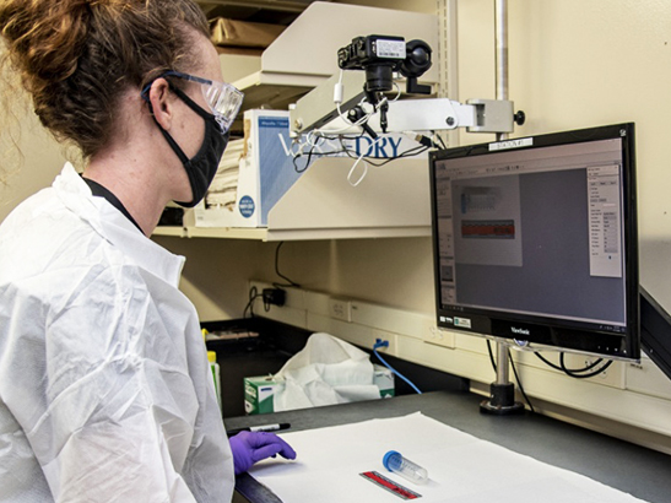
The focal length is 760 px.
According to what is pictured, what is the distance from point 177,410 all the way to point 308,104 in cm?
81

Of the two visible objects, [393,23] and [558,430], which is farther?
[393,23]

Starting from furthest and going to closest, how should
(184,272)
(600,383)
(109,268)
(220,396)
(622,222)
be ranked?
(184,272), (220,396), (600,383), (622,222), (109,268)

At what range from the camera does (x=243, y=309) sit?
319 centimetres

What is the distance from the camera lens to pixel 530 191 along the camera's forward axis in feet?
4.47

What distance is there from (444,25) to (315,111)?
23.8 inches

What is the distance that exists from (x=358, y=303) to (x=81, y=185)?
1481mm

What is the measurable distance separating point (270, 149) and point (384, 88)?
0.60 metres

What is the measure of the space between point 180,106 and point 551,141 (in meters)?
0.65

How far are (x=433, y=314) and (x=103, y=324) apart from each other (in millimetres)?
1274

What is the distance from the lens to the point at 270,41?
234 centimetres

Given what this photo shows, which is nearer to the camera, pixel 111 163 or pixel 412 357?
pixel 111 163

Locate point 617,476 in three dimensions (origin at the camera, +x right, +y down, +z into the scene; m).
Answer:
(0.47, 0.37, 1.23)

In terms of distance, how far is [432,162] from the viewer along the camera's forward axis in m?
1.59

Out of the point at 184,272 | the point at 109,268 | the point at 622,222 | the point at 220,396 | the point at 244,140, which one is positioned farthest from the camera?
the point at 184,272

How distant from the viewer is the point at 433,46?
1.92m

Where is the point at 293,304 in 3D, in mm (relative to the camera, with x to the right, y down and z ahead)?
(-155, 200, 2835)

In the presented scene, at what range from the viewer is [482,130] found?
1.53 m

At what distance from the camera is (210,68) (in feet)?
3.50

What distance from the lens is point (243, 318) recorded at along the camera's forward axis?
10.4 ft

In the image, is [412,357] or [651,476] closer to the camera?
[651,476]

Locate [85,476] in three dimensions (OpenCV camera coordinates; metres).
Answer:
(-0.25, 0.23, 0.78)

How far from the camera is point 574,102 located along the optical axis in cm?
154
